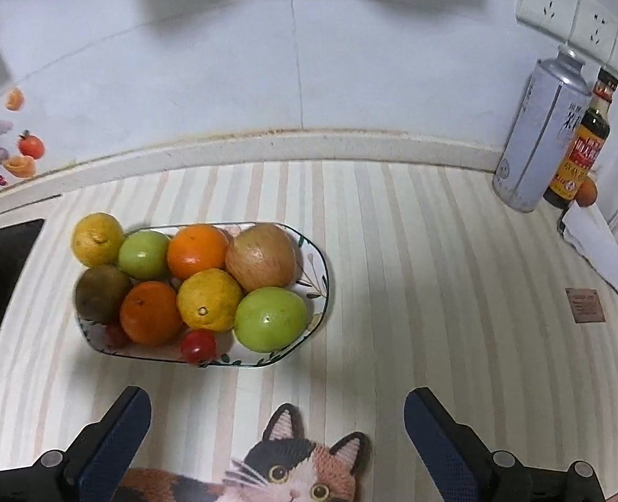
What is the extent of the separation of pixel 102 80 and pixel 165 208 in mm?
210

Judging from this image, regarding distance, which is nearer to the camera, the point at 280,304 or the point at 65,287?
the point at 280,304

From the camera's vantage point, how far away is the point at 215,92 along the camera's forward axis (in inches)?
14.72

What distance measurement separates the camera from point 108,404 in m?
0.256

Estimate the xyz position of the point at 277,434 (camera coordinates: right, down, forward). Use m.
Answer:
(-0.025, 0.157, 0.247)

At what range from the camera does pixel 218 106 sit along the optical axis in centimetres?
39.2

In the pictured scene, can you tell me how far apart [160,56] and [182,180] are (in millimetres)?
189

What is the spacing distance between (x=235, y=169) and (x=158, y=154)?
11.9 centimetres

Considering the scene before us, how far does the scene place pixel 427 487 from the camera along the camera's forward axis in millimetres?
214

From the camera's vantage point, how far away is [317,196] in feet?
1.355

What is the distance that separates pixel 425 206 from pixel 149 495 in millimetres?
449

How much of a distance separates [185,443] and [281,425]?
0.091 metres

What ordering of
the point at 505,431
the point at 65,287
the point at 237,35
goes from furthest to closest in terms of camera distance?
the point at 65,287 → the point at 237,35 → the point at 505,431

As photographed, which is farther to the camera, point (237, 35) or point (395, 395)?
point (237, 35)

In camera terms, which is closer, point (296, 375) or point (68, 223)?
point (296, 375)

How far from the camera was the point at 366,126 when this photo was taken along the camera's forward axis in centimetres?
42.4

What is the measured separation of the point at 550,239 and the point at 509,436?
28.8 centimetres

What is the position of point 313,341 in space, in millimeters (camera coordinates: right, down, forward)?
(5, 85, 299)

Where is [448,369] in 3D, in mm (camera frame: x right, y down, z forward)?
(137, 108, 279)

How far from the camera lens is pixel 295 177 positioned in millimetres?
435

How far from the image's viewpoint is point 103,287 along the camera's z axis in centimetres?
26.5

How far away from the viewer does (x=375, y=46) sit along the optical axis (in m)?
0.325

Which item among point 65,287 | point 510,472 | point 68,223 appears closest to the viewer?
point 510,472
